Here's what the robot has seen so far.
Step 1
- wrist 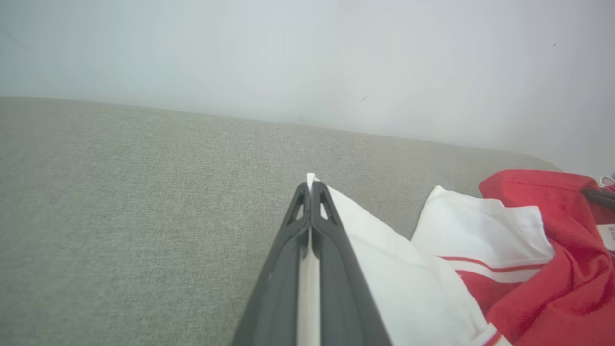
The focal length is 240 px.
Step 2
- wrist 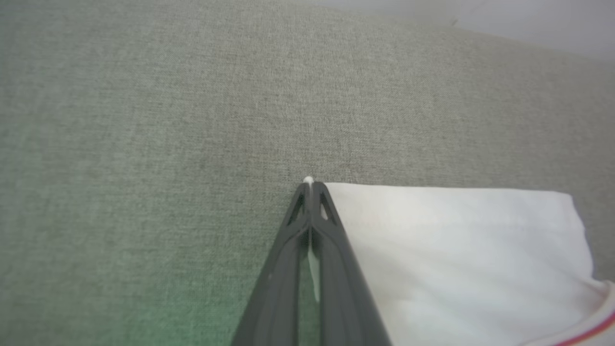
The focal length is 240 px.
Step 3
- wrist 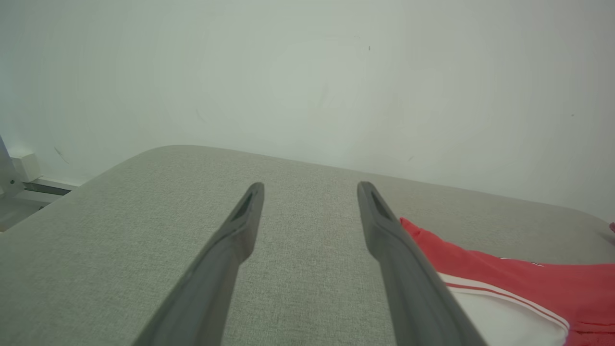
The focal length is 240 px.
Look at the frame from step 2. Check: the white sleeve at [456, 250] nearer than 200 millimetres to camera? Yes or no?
Yes
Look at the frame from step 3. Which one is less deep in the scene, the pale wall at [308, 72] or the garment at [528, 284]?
That's the garment.
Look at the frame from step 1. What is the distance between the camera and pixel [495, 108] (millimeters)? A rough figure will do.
537 millimetres from the camera.
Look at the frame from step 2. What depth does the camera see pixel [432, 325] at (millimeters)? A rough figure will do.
Somewhere near 92 millimetres.
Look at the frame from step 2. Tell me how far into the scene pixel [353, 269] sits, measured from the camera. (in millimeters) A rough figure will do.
Somewhere near 65 millimetres.
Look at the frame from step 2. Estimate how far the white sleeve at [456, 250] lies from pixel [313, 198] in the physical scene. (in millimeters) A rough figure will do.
Looks like 70 millimetres.
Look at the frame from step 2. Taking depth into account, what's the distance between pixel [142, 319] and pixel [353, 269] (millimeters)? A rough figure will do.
Around 75 millimetres.
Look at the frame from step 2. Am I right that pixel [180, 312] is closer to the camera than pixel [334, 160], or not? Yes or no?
Yes
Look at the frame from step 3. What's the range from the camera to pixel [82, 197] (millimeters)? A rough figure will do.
Maybe 296 millimetres.
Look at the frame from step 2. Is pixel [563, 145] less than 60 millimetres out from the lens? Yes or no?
No
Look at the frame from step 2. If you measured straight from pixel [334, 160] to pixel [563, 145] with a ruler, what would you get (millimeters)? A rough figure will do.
Estimated: 153 millimetres.
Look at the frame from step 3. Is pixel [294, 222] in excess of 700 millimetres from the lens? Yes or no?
No
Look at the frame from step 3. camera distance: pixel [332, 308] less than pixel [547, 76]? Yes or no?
Yes
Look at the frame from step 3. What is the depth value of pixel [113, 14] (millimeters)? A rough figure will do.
491 millimetres, roughly.
